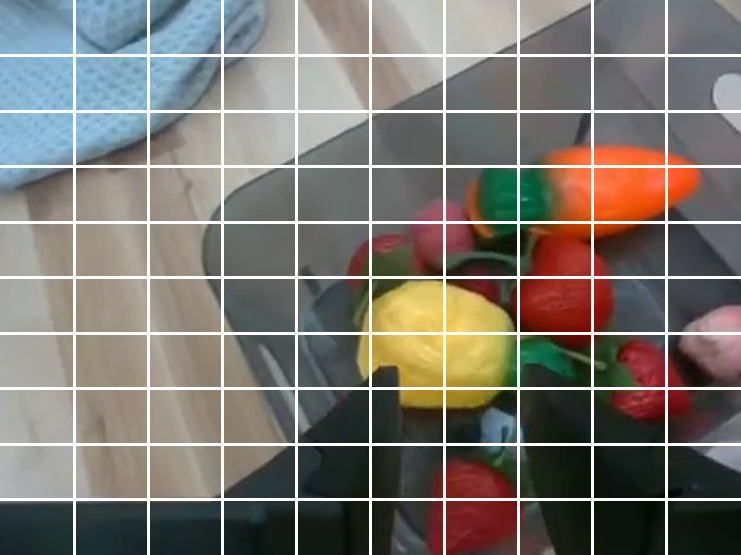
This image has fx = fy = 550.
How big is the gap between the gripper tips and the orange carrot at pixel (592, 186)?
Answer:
13.7 cm in a straight line.
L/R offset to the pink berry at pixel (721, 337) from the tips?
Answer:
Roughly 10.7 cm to the right.
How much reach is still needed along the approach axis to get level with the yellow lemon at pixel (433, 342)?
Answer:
7.3 cm in the pointing direction.
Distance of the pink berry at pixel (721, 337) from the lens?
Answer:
The camera is 20.5 cm from the pink berry at pixel (721, 337).
